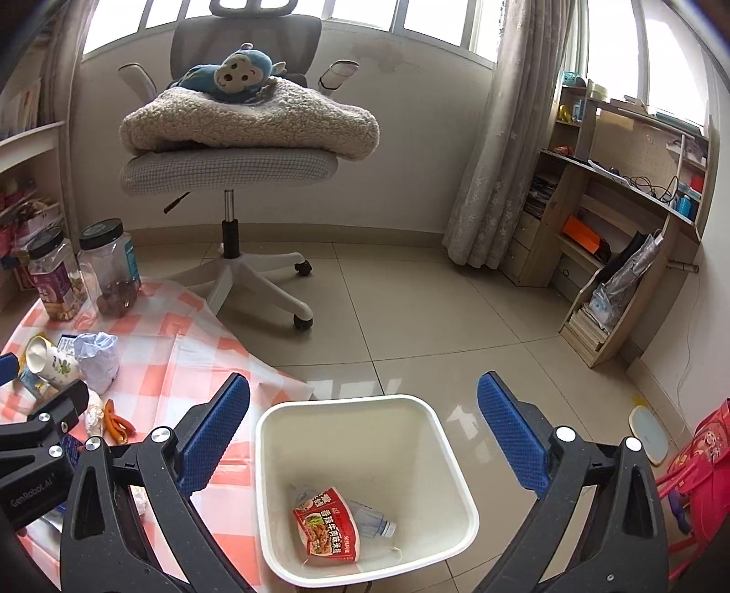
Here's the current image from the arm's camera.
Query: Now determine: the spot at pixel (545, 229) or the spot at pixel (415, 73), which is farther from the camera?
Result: the spot at pixel (545, 229)
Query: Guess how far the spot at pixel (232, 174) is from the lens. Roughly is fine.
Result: about 42 cm
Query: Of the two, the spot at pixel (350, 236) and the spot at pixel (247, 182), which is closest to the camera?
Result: the spot at pixel (247, 182)
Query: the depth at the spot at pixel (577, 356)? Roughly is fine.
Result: about 90 cm
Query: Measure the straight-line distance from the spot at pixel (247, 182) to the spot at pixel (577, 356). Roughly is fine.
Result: about 127 cm
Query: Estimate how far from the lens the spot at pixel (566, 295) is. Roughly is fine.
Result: about 133 cm
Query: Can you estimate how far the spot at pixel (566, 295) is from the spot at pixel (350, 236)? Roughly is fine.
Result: about 128 cm
